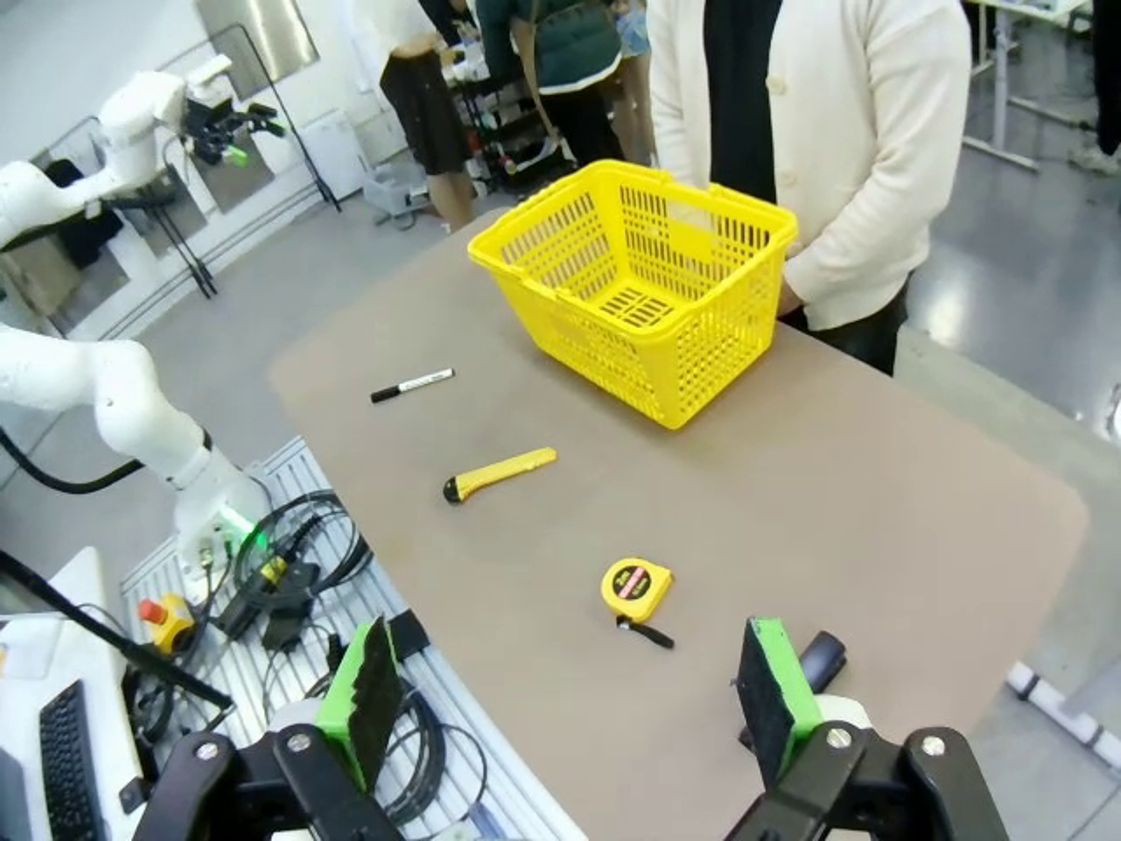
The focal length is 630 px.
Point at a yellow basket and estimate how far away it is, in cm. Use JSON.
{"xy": [643, 279], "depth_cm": 92.6}
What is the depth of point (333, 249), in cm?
356.0
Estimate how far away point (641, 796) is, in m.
0.49
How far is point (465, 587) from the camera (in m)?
0.68
